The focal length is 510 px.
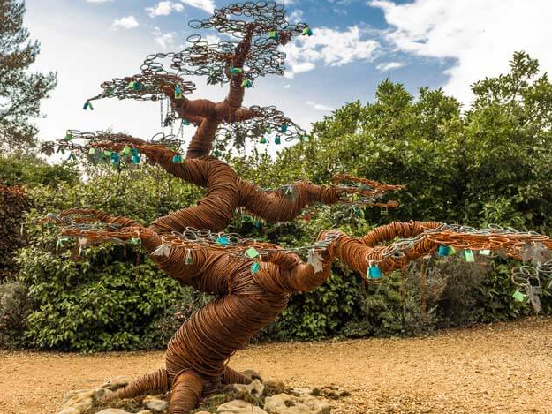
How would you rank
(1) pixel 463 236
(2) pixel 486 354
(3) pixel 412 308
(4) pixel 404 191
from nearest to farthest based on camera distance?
1. (1) pixel 463 236
2. (2) pixel 486 354
3. (3) pixel 412 308
4. (4) pixel 404 191

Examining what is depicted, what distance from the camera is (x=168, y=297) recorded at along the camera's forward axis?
6.18m

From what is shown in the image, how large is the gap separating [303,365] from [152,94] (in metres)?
3.21

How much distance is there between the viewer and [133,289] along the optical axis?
6.28m

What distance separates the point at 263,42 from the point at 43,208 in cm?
477

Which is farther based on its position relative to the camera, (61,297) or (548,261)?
(61,297)

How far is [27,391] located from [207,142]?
2.71 meters

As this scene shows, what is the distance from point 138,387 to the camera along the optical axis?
132 inches

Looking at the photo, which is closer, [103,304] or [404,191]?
[103,304]

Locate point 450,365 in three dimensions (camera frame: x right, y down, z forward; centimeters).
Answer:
(174, 159, 514)

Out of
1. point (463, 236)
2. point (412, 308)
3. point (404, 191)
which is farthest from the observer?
point (404, 191)

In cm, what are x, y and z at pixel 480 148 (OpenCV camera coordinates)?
(340, -97, 861)

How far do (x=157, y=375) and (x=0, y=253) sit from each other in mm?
4918

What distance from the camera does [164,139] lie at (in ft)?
11.3

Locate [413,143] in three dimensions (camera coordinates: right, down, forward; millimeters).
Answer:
(2364, -1094, 8827)

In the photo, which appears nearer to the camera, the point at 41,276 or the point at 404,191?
the point at 41,276

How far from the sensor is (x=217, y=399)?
318cm

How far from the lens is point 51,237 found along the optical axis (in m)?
5.76

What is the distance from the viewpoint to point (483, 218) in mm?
8516

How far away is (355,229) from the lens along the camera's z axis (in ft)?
24.7

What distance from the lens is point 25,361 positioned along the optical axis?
5.71 metres

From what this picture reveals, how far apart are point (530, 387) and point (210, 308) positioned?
2.93 m

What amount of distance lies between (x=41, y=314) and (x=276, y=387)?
12.2ft
